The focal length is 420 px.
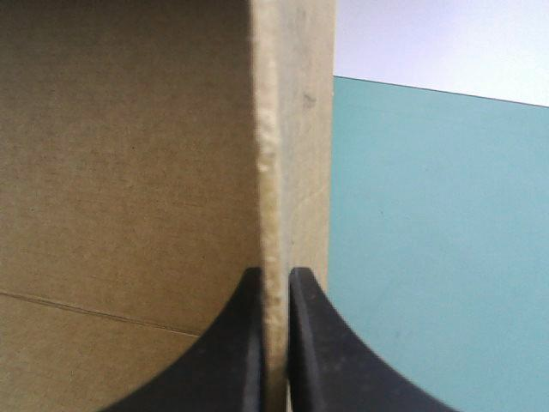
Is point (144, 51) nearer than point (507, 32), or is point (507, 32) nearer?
point (144, 51)

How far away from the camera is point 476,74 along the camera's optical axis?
56.9cm

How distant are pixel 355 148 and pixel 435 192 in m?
0.118

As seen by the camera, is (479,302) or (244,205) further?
(479,302)

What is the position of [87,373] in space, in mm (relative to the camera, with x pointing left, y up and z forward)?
(91, -91, 208)

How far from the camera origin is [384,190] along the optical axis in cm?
54.4

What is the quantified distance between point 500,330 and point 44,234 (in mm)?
449

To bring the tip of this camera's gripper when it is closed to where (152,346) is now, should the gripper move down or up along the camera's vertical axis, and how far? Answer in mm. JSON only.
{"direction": "down", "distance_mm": 44}

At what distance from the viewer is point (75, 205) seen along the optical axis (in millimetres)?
201

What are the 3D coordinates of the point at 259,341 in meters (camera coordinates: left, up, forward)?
(0.003, -0.030, 0.082)

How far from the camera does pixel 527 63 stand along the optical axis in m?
0.551

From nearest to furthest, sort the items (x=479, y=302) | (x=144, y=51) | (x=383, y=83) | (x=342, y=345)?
(x=342, y=345)
(x=144, y=51)
(x=479, y=302)
(x=383, y=83)

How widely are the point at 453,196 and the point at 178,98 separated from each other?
0.433 m

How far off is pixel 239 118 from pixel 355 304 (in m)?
0.355

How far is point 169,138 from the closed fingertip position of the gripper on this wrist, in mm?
101

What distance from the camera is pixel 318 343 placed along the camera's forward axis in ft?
0.263

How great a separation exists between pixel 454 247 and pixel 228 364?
18.99 inches

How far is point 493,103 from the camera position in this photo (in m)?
0.577

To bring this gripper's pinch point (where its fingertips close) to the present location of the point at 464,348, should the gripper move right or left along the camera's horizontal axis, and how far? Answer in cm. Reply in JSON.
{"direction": "right", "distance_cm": 19.9}

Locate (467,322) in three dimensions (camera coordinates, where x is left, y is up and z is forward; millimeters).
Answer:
(-209, -147, 461)

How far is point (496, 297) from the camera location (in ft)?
1.539

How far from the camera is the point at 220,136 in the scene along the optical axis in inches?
7.51

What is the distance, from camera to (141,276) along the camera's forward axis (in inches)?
7.91

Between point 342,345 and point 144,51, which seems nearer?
point 342,345

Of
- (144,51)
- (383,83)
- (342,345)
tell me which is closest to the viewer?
(342,345)

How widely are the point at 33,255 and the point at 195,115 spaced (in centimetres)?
10.6

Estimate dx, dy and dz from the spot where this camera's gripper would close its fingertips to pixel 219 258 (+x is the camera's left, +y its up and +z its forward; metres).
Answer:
(0.027, -0.002, 0.074)
